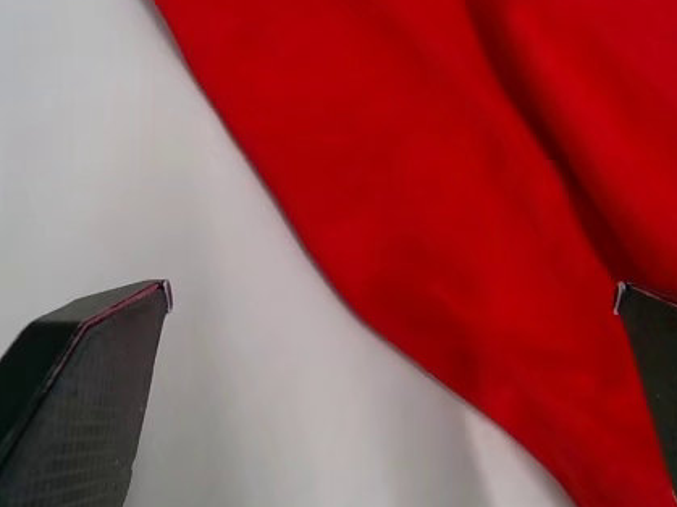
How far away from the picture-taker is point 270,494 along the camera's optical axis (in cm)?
14.0

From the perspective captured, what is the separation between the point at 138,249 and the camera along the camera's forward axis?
0.173m

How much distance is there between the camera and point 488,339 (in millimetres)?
149

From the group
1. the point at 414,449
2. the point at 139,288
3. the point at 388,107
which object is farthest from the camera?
the point at 388,107

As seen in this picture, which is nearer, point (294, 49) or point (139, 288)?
point (139, 288)

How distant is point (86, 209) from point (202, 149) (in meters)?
0.037

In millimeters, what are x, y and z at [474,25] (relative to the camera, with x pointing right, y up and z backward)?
(45, 77, -208)

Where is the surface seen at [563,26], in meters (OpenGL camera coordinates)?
(0.072, 0.073, -0.199)

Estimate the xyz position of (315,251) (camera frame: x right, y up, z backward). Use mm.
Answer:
(-6, 1, -167)

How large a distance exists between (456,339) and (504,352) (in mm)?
12

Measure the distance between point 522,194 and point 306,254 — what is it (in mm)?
61

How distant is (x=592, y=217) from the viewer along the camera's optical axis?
0.554 feet

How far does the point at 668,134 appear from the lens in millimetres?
179

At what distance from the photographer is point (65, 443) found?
0.067 meters

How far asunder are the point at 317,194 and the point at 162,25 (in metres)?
0.089

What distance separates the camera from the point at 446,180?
17.6cm

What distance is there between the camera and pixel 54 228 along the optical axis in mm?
179

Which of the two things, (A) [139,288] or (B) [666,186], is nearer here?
(A) [139,288]

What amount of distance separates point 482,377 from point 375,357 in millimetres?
25

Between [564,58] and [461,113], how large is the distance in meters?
0.039

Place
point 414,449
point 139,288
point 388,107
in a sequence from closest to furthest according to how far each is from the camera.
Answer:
1. point 139,288
2. point 414,449
3. point 388,107

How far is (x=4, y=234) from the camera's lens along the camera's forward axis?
181mm

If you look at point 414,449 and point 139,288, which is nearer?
point 139,288
